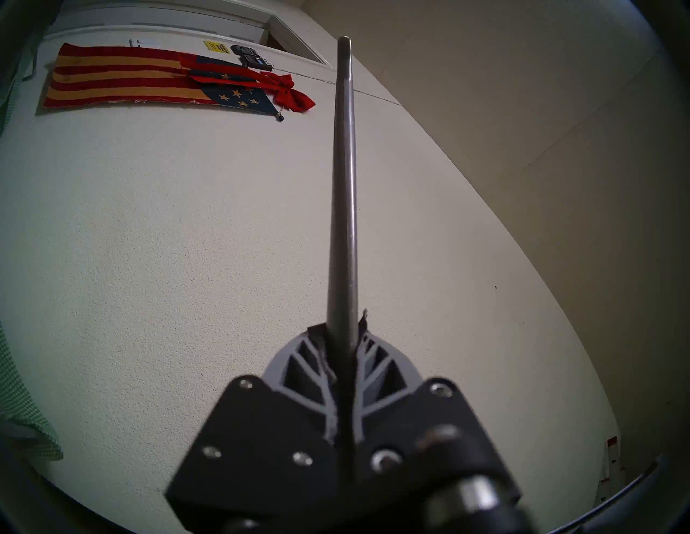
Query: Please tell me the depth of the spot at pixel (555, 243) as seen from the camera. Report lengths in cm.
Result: I'd say 150.7 cm.
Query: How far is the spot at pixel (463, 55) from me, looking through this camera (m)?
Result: About 1.549 m.
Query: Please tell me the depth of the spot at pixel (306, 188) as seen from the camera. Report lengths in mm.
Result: The camera is 773 mm from the spot at pixel (306, 188).
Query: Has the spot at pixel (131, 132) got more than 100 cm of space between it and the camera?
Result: no
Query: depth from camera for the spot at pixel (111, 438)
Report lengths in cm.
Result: Somewhere near 27.2 cm.
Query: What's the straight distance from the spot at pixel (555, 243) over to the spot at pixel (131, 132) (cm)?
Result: They're about 210.8 cm apart.
